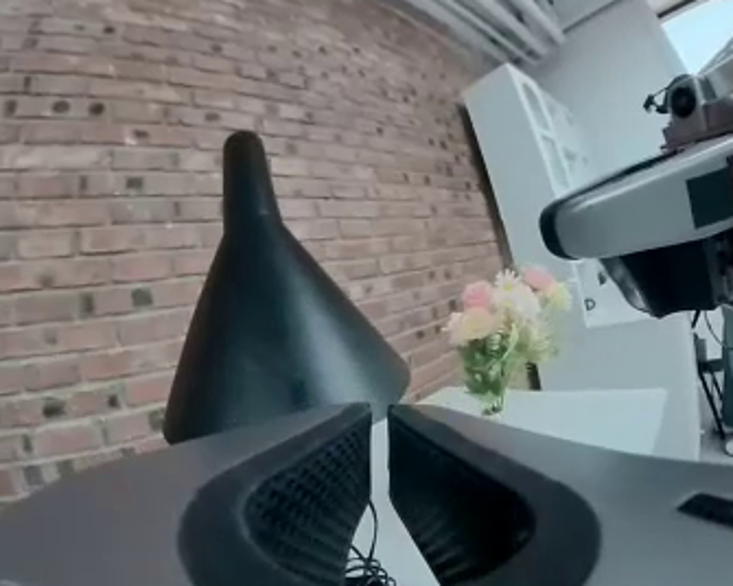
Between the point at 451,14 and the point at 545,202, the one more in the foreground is the point at 545,202.
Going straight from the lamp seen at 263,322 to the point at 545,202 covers 1312 millimetres.
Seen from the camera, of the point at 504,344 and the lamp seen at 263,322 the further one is the point at 504,344.
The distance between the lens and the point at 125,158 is 562 millimetres.
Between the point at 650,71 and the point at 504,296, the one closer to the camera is the point at 504,296.
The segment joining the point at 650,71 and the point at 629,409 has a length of 2405 millimetres.
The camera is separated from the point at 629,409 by 592 millimetres.
